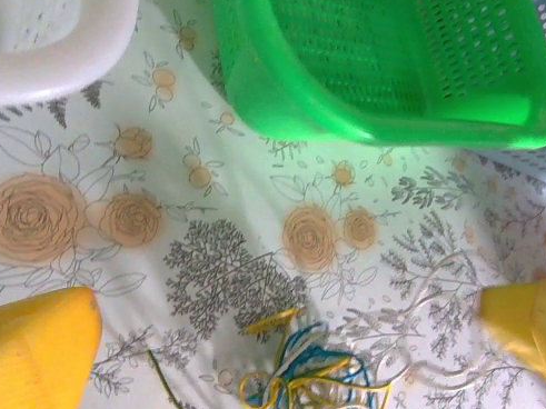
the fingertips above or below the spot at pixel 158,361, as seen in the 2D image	Above
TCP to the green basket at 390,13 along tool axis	335 mm
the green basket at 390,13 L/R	Right
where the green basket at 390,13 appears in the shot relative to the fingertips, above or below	Above
